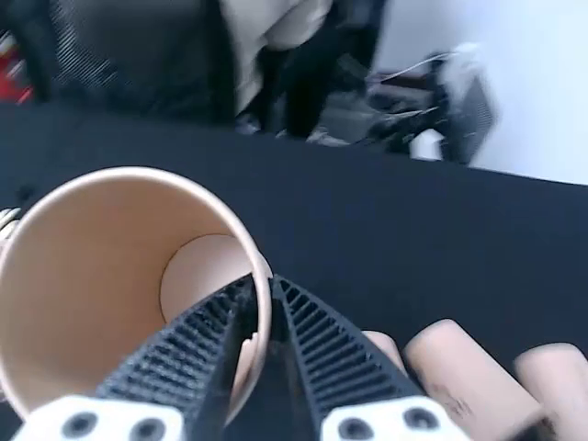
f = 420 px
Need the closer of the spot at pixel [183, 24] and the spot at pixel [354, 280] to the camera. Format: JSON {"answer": "spot at pixel [354, 280]"}
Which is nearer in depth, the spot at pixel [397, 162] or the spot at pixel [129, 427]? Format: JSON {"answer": "spot at pixel [129, 427]"}
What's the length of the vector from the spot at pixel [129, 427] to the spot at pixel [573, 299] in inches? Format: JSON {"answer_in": 18.1}
